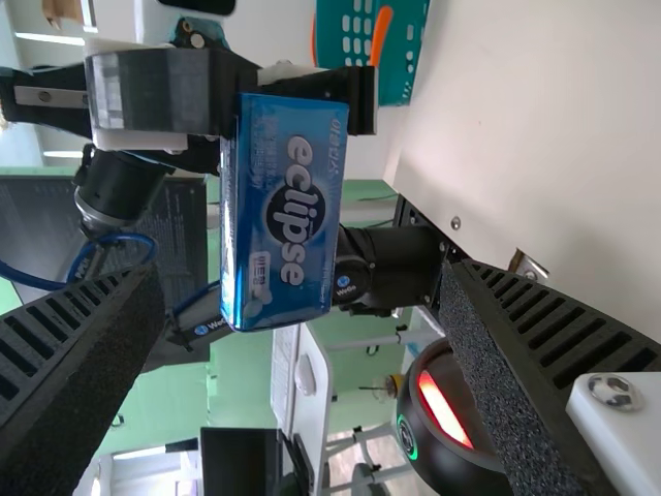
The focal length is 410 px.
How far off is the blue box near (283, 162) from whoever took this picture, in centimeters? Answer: Around 12.6 centimeters.
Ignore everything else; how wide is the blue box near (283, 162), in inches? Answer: Around 1.5 inches.
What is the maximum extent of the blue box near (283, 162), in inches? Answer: Around 2.9 inches.
